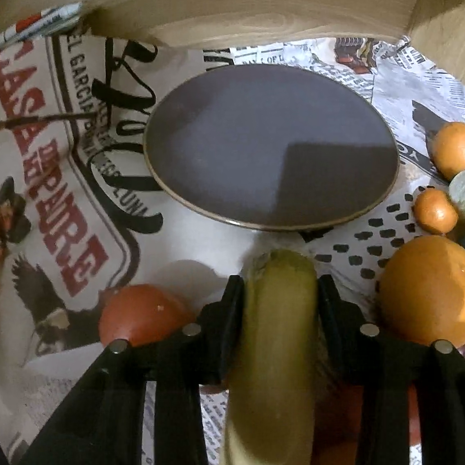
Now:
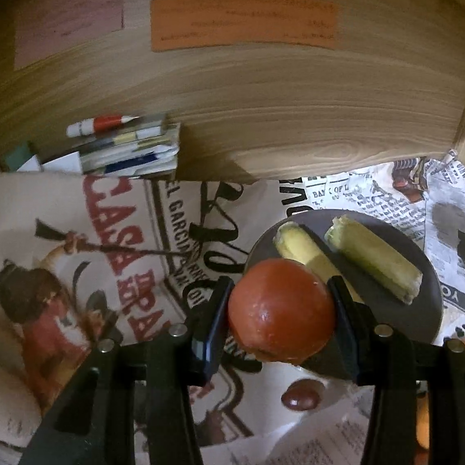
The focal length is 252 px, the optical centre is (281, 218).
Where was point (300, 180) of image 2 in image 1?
[227, 50]
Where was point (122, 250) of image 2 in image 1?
[27, 121]
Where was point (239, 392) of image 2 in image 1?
[136, 259]
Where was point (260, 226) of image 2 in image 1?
hidden
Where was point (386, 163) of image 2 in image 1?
[327, 38]
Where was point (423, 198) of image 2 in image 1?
[370, 72]
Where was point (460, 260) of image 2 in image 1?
[417, 125]
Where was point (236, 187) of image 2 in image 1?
[149, 48]
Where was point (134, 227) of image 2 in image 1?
[35, 89]
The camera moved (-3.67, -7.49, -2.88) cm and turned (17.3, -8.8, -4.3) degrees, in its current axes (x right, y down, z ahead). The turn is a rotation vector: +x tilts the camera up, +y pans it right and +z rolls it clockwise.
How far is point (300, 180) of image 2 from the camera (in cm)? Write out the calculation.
Match in image 1: (227, 50)
Lens distortion: too large to triangulate
Depth ≈ 35.3 cm
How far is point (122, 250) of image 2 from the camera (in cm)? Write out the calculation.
Match in image 1: (27, 121)
Lens distortion: too large to triangulate
Depth ≈ 17.8 cm
